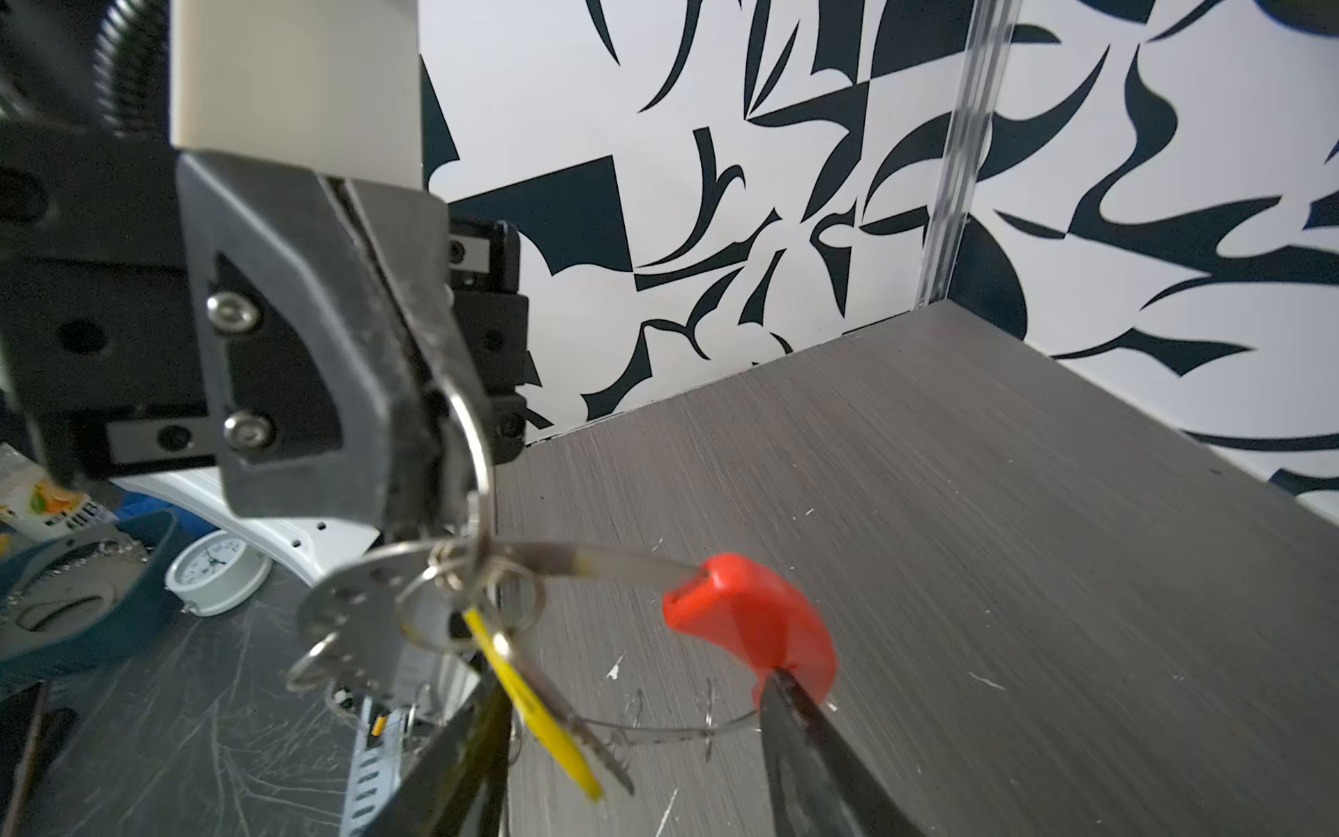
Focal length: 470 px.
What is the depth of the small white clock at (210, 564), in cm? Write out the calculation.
Physical size ≈ 9.2 cm
Opposite edges: (192, 543), (242, 601)
Size in the image = √((242 − 192)² + (601 − 543)²) = 77 px
Distance = focal length × physical size / size in the image = 470 × 9.2 / 77 = 56.2 cm
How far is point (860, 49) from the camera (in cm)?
55.1
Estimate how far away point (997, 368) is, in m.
0.59
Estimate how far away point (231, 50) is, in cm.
9.5
